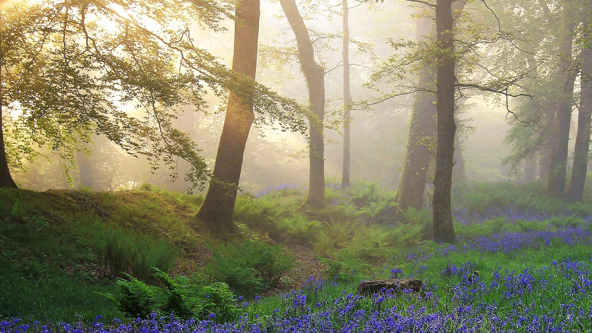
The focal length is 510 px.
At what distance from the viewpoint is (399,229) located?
45.5ft

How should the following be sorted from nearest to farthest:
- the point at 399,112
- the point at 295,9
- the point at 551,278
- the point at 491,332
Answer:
the point at 491,332 → the point at 551,278 → the point at 295,9 → the point at 399,112

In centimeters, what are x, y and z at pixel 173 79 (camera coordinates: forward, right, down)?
(995, -227, -161)

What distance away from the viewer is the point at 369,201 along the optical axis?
20944mm

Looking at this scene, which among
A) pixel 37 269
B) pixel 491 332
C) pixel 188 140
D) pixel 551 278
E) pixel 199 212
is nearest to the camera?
pixel 491 332

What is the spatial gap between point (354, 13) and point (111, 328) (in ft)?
179

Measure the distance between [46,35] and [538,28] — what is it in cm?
2199

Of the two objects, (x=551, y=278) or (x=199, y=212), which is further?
(x=199, y=212)

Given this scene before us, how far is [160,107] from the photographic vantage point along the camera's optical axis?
10.6 meters

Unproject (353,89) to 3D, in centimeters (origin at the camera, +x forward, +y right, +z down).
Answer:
(5233, 598, -781)

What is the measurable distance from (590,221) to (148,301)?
13.6 metres

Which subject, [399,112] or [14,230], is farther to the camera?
[399,112]

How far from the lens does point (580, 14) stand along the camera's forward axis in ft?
73.3

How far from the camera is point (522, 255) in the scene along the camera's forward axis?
981 centimetres

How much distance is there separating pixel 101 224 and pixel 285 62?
12638mm

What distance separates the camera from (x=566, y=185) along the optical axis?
28.3m

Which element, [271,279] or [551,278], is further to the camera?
[271,279]

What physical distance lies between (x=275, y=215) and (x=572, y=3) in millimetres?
16995

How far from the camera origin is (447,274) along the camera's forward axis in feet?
27.1

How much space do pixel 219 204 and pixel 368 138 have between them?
36537mm

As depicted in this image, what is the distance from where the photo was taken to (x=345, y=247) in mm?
13103

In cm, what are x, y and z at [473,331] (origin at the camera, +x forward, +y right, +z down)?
(435, 159, 147)

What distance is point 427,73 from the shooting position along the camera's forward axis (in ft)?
64.1
